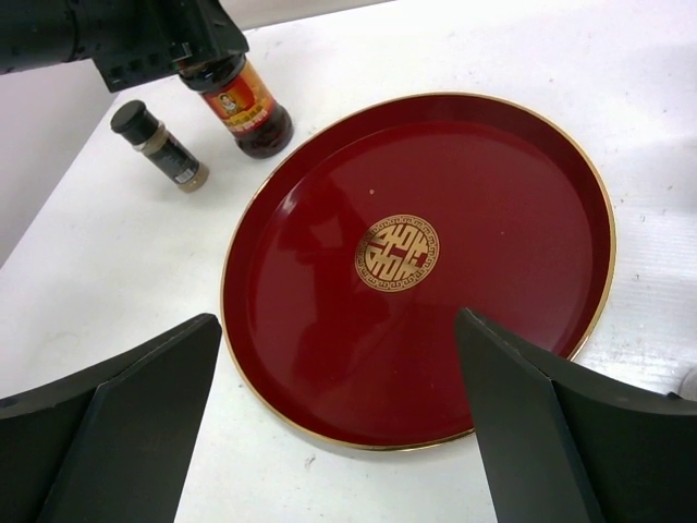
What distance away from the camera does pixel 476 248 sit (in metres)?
0.32

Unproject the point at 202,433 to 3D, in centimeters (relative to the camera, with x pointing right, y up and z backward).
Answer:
(-11.7, -13.2, -33.5)

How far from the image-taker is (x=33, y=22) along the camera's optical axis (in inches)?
9.16

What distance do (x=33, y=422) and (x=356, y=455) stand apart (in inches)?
9.82

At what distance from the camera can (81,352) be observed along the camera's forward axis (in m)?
0.44

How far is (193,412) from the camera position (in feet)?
0.41

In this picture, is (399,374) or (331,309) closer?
(399,374)

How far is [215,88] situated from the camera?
1.266 feet

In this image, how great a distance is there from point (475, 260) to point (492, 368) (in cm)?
21.5

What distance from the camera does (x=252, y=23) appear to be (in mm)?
648

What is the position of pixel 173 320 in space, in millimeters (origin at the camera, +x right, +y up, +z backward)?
(-168, -53, -407)

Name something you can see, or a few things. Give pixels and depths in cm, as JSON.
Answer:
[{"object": "jar", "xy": [245, 109], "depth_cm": 41.6}, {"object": "red tray", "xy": [490, 196], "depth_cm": 33.7}, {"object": "thin black-capped bottle", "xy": [161, 145], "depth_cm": 43.8}]

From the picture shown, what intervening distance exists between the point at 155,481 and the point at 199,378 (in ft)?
0.11

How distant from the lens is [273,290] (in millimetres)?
373

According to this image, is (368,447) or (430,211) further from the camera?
(430,211)

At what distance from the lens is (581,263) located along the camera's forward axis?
0.933ft

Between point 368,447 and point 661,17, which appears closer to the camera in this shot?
point 368,447

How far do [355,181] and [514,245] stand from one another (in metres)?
0.16
